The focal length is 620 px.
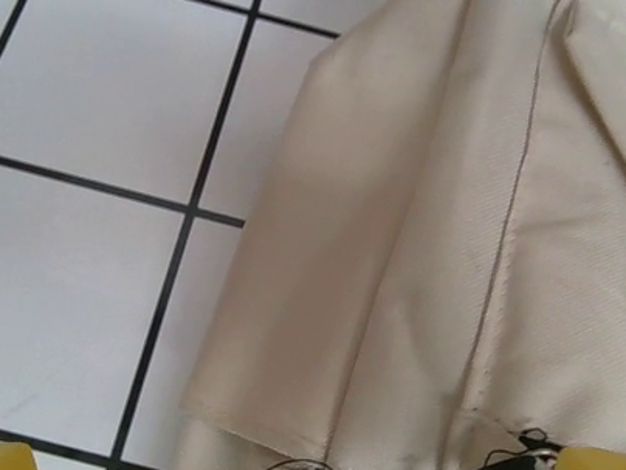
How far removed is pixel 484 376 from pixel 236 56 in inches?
7.06

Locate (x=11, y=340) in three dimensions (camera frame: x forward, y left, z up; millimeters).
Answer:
(221, 112, -39)

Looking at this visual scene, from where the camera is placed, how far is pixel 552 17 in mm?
204

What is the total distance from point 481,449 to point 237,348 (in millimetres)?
75

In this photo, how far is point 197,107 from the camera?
0.860 feet

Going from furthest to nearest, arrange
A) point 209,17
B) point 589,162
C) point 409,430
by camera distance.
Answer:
point 209,17 > point 589,162 > point 409,430

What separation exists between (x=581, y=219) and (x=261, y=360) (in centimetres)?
10.2

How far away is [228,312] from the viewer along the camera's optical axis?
191 mm

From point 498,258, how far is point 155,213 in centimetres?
13.6

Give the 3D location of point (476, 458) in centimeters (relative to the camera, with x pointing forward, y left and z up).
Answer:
(15.2, -4.1, -5.5)

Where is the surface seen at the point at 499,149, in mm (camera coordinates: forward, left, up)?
(184, -55, 25)

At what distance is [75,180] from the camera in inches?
9.62

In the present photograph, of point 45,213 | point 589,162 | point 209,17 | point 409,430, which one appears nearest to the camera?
point 409,430

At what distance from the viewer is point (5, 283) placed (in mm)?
227

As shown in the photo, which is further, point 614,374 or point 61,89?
point 61,89

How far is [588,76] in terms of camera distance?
0.195 metres

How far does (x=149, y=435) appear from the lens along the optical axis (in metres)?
0.217

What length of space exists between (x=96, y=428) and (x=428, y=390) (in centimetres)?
12.5

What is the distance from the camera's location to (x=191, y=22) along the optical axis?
10.84 inches

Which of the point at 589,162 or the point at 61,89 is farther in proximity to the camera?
the point at 61,89

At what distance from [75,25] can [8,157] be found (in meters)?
0.068

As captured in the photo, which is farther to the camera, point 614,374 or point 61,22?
point 61,22

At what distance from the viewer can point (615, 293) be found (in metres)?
0.173
